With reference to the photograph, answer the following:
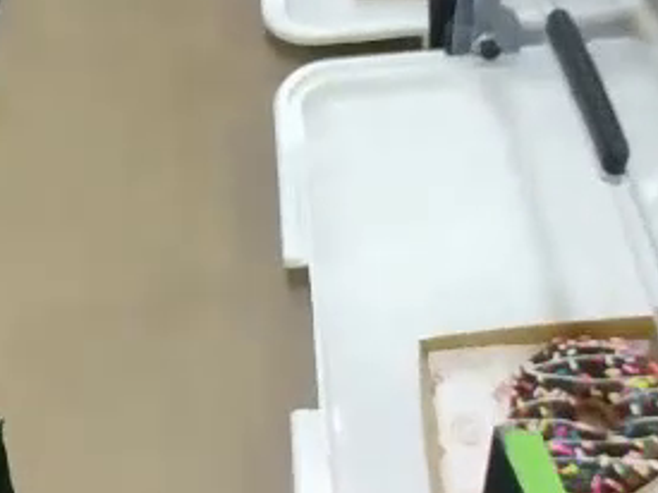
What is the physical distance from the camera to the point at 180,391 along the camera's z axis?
495mm

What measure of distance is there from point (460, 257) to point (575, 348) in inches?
4.38

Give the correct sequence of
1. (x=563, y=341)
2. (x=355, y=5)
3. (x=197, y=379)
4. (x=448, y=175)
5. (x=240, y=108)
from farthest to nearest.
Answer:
(x=355, y=5), (x=240, y=108), (x=448, y=175), (x=197, y=379), (x=563, y=341)

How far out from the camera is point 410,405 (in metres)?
0.480

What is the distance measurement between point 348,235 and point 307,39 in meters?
0.180

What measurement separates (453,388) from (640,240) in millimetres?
183

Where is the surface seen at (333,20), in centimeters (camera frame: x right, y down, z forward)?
(0.6, -17.9, 67.4)

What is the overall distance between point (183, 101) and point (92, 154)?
0.082 metres

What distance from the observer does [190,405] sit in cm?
48.9

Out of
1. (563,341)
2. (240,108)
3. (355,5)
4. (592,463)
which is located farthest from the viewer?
(355,5)

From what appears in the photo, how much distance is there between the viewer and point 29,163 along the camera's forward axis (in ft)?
2.020

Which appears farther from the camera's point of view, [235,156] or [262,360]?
[235,156]

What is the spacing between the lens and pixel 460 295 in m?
0.522

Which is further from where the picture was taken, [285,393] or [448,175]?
[448,175]

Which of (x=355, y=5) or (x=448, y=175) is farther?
(x=355, y=5)

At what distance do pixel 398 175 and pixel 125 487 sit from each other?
0.881 feet

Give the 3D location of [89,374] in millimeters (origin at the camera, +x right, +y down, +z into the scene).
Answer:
(-142, 78, 505)

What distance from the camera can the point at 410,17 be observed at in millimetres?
661

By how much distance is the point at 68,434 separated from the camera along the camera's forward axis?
0.479 m

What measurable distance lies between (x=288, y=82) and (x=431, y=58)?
0.106m

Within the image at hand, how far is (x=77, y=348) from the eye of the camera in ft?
1.692

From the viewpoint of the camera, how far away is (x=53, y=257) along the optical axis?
0.560 meters

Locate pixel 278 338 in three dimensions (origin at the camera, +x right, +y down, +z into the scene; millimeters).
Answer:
(-29, 55, 515)
